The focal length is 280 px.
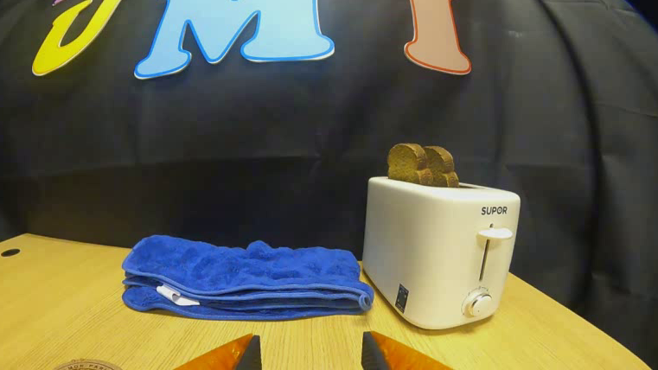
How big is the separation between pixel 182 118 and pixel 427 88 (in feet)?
1.389

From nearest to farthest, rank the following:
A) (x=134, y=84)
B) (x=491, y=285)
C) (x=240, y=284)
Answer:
(x=491, y=285) < (x=240, y=284) < (x=134, y=84)

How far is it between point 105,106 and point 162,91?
0.134 m

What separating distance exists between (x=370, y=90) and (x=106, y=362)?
52.9cm

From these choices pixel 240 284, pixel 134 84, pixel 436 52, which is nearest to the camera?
pixel 240 284

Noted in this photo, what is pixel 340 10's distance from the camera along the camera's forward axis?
1.320ft

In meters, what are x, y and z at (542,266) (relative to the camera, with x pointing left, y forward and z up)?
(-0.443, 0.421, -0.168)

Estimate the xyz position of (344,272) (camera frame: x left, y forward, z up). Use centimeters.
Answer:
(-2.2, 34.8, -13.0)

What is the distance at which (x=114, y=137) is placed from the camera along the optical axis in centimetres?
38.0

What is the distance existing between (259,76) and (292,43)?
82 mm

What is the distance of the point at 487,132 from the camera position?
1.581 ft

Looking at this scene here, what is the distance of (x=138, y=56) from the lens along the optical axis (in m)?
0.365

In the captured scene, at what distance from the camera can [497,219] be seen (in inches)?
8.99

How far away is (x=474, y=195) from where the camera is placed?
0.753ft

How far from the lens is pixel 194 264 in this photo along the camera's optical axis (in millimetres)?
317

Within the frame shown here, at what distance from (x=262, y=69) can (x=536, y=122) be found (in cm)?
52.5

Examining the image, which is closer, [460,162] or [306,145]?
[306,145]

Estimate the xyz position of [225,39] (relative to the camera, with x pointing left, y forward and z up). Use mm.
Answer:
(161, 377, 279)

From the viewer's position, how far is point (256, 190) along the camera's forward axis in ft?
1.401

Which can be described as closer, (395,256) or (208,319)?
(208,319)

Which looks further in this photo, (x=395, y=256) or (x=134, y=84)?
(x=134, y=84)

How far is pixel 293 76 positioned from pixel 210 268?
34.1 centimetres

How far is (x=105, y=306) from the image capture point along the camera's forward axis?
22.2 centimetres
